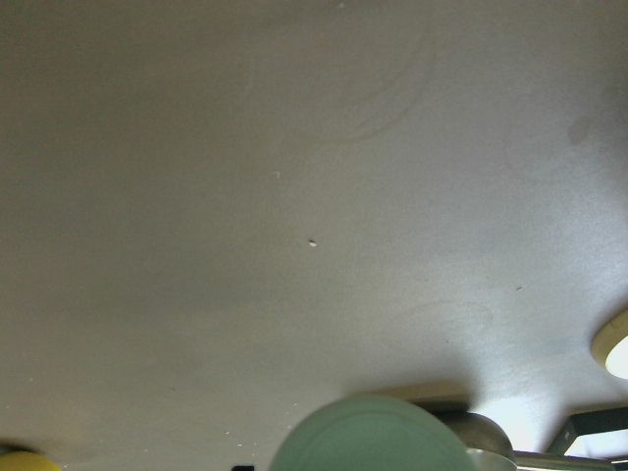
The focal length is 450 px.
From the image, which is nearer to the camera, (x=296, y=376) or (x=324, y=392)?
(x=296, y=376)

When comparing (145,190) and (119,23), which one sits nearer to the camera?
(119,23)

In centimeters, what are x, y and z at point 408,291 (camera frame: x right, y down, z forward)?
(5.1, 3.2, 24.8)

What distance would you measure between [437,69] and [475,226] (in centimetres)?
8.7

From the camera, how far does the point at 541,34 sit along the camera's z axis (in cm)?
13.9

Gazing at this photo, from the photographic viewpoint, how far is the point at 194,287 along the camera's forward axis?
229mm

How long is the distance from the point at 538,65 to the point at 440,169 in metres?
0.05

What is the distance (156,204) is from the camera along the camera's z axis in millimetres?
183

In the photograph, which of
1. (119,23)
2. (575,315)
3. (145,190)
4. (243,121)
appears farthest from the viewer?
(575,315)

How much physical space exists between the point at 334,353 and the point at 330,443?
158mm

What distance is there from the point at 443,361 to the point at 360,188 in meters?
0.19

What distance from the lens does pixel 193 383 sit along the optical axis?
31.8cm

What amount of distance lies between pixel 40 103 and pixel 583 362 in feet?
1.24

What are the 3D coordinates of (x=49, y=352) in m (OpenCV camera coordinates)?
(-0.158, 0.071, 0.270)

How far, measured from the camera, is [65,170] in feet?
0.55

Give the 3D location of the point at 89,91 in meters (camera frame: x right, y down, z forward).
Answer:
(-0.071, -0.045, 0.143)

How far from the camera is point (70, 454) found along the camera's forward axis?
0.42 metres

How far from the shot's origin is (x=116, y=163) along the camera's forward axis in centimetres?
16.5

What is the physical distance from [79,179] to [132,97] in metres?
0.04

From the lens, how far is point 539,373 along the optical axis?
0.35 m

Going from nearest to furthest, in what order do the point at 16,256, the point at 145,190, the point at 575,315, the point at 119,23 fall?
1. the point at 119,23
2. the point at 145,190
3. the point at 16,256
4. the point at 575,315

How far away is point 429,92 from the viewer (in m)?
0.15

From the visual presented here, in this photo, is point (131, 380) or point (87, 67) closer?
point (87, 67)
